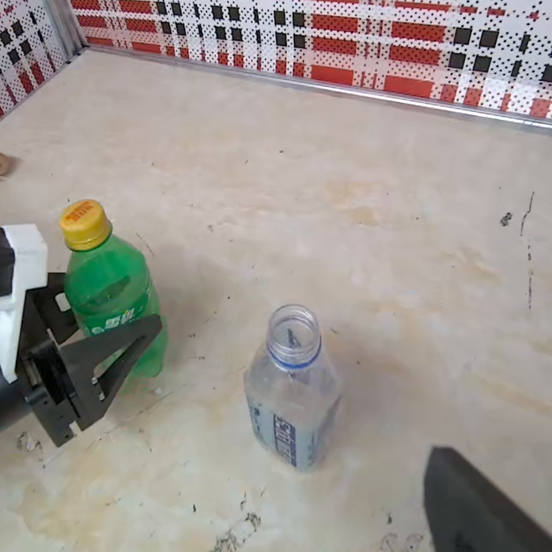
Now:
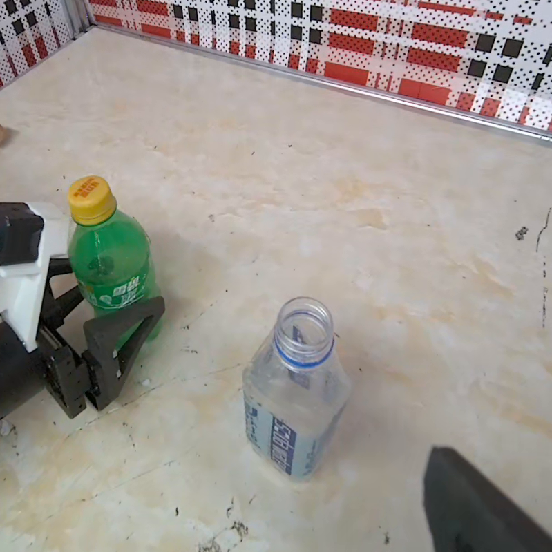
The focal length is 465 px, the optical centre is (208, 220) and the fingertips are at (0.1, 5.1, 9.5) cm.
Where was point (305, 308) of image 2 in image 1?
[293, 314]
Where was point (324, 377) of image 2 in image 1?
[321, 374]
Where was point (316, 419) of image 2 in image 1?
[312, 414]
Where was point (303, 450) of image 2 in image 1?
[304, 443]
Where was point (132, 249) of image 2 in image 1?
[126, 270]
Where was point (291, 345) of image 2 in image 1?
[282, 349]
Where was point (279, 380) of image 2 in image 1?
[276, 381]
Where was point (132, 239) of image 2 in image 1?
[126, 260]
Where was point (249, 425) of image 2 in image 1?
[254, 423]
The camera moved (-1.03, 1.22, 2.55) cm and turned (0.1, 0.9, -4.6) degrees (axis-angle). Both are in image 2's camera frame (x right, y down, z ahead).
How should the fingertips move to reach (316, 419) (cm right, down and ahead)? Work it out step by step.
Match in image 1: (312, 414)
Lens distortion: small
Without the rotation = (312, 414) rotated by (-0.1, -0.9, 4.6) degrees = (289, 422)
Parallax in x = 289 - 316 = -27 px
Pixels from centre = 289 - 208 = 81 px
Depth = (focal length · move right - pixels from centre · move ahead) / parallax = (465 · (-1.03) - 81 · 2.55) / (-27) = (-478.95 - 206.55) / (-27) = -685.5 / (-27) = 25.4 cm
Right of the camera ≈ 5.9 cm
Down from the camera ≈ 10.1 cm
Offset = (right, down, depth) - fingertips = (5.9, 10.1, 25.4) - (0.1, 5.1, 9.5) = (5.8, 5.0, 15.9) cm
Is that point where the fingertips would close? no
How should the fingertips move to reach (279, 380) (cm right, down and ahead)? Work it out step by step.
Match in image 1: (276, 381)
Lens distortion: small
Without the rotation = (276, 381) rotated by (-0.1, -0.9, 4.6) degrees = (255, 386)
Parallax in x = 255 - 279 = -24 px
Pixels from centre = 255 - 208 = 47 px
Depth = (focal length · move right - pixels from centre · move ahead) / parallax = (465 · (-1.03) - 47 · 2.55) / (-24) = (-478.95 - 119.85) / (-24) = -598.8 / (-24) = 24.9 cm
Right of the camera ≈ 3.8 cm
Down from the camera ≈ 8.0 cm
Offset = (right, down, depth) - fingertips = (3.8, 8.0, 24.9) - (0.1, 5.1, 9.5) = (3.7, 2.9, 15.4) cm
Is that point where the fingertips would close? no
